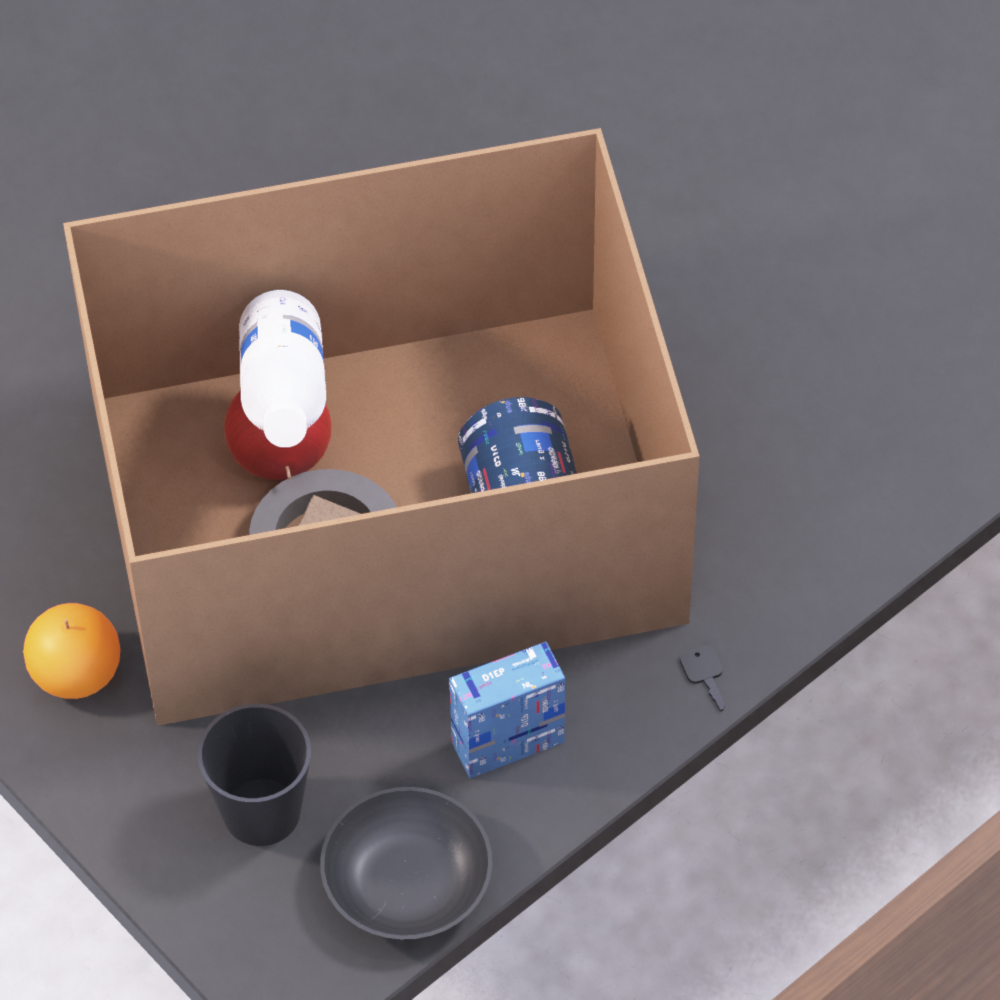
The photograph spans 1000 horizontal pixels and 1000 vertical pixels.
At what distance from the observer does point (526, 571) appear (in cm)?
270.7

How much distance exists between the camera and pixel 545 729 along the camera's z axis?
273.2cm

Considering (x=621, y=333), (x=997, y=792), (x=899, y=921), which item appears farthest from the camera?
(x=997, y=792)

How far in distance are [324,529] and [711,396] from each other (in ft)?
1.449

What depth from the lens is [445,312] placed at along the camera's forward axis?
2.935 meters

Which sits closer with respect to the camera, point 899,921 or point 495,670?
point 899,921

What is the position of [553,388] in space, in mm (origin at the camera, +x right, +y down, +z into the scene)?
(41, -86, 2932)

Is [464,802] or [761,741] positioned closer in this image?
[464,802]

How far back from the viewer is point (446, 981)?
3.531 metres

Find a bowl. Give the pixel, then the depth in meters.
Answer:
[406, 863], 2.702 meters

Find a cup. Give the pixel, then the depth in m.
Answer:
(256,771), 2.734 m

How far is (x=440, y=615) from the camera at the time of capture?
2.731 m

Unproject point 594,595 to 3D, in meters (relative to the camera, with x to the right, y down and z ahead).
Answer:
(0.069, 0.069, 2.754)

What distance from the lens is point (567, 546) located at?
269.2cm

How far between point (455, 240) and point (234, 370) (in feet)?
0.690

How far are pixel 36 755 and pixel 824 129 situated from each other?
83.4 centimetres

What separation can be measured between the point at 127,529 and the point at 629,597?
39.0 cm

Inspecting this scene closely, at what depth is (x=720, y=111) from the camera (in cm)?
308.7

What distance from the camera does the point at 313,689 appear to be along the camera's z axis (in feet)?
9.111
